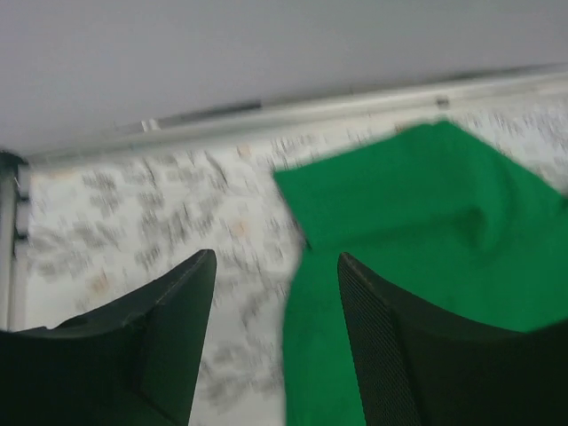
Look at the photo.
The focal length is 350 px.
**Question:** Distance between the spot at pixel (298, 326) and the spot at pixel (42, 132) please
(Unit: meters) Roughly is fine. Number only.
**Answer:** 0.22

**Question:** Can you tell me whether the spot at pixel (181, 398) or the spot at pixel (298, 326) is closer to the camera?
**Answer:** spot at pixel (181, 398)

**Question:** Measure the straight-line distance from the spot at pixel (101, 399) to the spot at pixel (261, 240). (Unit: meters) Roughly is fine. Number only.
**Answer:** 0.17

**Question:** Tell me the depth offset from the spot at pixel (101, 399) to the spot at pixel (261, 240). (Unit: meters) Roughly is fine. Number only.
**Answer:** 0.17

**Question:** what is distance between the spot at pixel (265, 288) and the spot at pixel (181, 398)
(Unit: meters) Roughly is fine. Number only.
**Answer:** 0.12

